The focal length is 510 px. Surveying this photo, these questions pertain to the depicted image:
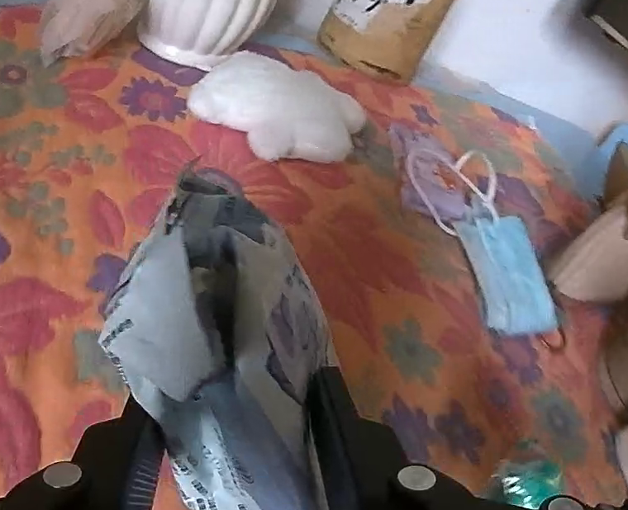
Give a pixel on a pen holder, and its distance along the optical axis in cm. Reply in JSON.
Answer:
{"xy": [396, 13], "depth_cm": 37.0}

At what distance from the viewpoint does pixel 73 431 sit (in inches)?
5.65

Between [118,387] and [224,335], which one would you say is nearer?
[224,335]

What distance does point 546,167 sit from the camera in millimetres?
475

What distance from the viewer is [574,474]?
0.765ft

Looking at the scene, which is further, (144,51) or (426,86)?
(426,86)

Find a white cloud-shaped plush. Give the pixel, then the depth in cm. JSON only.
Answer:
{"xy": [280, 104], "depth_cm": 25.7}

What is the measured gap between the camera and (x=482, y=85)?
1.840 feet

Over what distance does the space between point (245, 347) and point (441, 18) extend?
379mm

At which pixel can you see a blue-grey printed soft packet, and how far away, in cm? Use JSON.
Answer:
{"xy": [226, 327], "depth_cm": 9.9}

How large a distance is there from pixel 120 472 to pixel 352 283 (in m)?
0.177

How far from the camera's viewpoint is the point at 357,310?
0.774ft

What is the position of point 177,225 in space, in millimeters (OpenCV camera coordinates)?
(-28, -6, 100)

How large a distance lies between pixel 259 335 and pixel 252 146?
0.174 meters

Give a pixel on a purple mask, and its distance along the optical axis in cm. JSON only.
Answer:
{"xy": [441, 178], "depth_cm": 31.2}

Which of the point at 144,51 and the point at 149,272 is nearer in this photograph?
the point at 149,272

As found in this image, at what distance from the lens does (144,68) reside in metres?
0.283

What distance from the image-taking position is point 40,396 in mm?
144

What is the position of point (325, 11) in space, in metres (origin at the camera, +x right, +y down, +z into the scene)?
(0.016, -0.226, 0.435)

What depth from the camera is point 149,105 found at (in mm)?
263

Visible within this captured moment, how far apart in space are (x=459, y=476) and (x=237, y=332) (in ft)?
0.506
